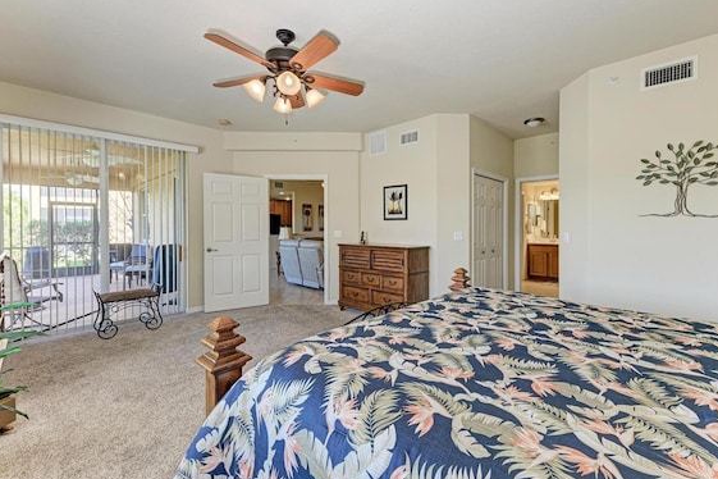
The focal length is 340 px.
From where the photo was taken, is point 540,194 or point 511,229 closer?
point 511,229

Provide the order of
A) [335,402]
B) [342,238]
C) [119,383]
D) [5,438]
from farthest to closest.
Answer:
[342,238]
[119,383]
[5,438]
[335,402]

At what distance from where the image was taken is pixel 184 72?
321cm

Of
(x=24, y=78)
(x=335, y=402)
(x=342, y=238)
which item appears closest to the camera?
(x=335, y=402)

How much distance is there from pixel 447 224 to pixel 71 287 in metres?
4.53

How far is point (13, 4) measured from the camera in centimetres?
225

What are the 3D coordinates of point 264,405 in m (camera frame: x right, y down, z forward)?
(-0.29, 0.50, 1.08)

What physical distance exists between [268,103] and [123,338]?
3.02 meters

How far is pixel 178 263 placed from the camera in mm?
4901

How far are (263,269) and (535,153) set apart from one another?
4699 millimetres

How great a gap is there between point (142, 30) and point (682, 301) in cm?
467

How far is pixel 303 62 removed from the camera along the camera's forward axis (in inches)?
92.1

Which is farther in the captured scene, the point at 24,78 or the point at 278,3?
the point at 24,78

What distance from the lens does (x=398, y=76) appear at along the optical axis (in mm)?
3265

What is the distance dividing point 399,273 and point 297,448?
340 cm

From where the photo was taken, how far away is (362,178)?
541 cm

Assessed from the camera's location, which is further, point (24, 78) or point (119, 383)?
point (24, 78)

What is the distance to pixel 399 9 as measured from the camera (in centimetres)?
222

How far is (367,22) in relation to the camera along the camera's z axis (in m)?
2.37

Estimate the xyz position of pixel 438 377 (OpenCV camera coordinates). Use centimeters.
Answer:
(24, 42, 106)

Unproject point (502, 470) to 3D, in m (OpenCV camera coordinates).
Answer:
(0.29, 0.46, 0.69)

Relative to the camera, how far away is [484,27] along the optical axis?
2416 mm

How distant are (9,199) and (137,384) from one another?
8.73 feet
